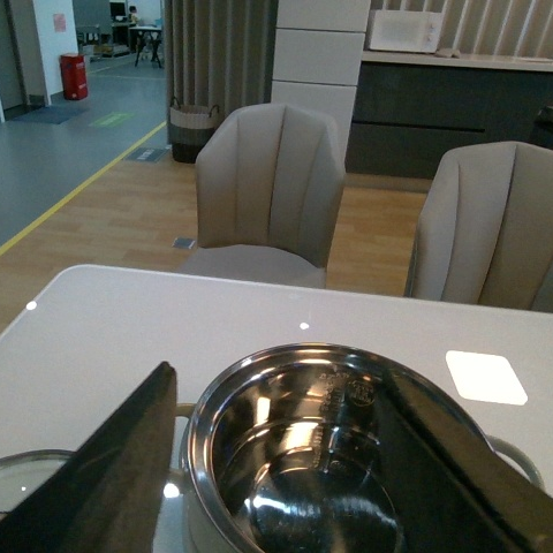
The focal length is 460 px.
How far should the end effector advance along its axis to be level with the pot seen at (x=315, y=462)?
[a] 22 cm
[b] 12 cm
a
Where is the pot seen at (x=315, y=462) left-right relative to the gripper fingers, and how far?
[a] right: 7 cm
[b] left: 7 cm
a
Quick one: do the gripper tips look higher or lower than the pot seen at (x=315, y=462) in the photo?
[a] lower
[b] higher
b
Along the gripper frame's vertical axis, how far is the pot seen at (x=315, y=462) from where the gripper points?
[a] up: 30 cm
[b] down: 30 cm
b
